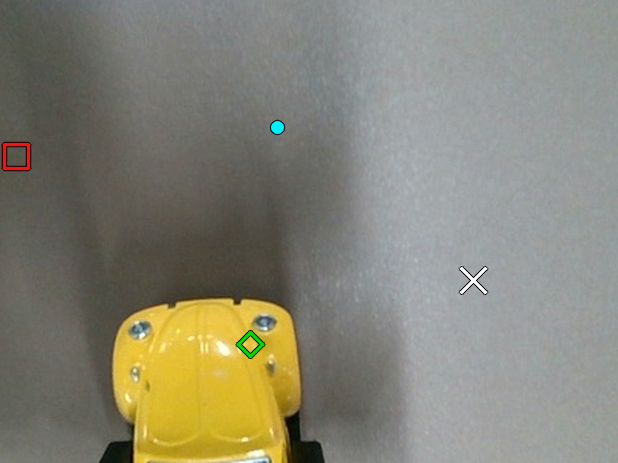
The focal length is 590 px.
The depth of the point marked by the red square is 150 millimetres.
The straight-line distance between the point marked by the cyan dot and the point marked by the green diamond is 56 millimetres.
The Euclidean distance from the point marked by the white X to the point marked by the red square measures 127 millimetres.
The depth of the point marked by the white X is 165 millimetres.
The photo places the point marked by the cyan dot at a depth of 156 millimetres.
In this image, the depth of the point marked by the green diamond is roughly 143 millimetres.
